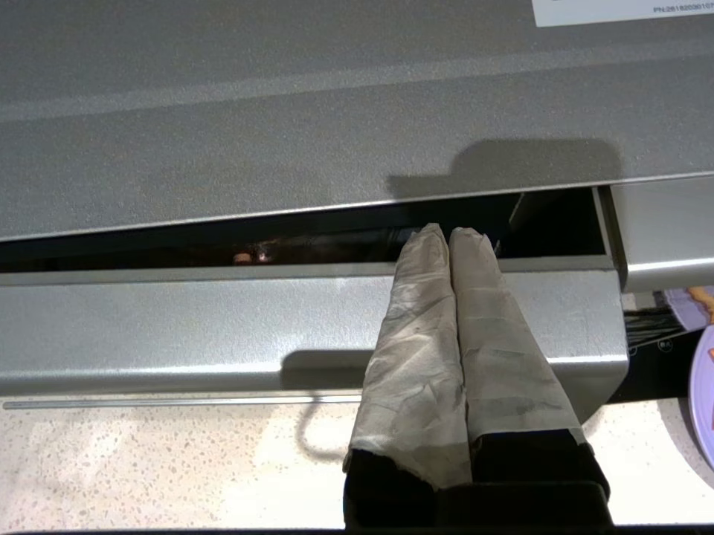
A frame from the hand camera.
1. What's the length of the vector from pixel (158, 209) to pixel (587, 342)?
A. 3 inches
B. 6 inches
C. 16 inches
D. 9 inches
B
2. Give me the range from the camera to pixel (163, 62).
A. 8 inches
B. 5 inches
A
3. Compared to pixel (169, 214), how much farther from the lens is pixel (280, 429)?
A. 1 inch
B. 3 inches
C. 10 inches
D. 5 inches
C
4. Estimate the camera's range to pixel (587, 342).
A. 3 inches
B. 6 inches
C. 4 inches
B
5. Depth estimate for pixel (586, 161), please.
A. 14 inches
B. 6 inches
B
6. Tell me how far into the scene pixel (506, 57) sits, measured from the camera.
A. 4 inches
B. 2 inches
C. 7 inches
C
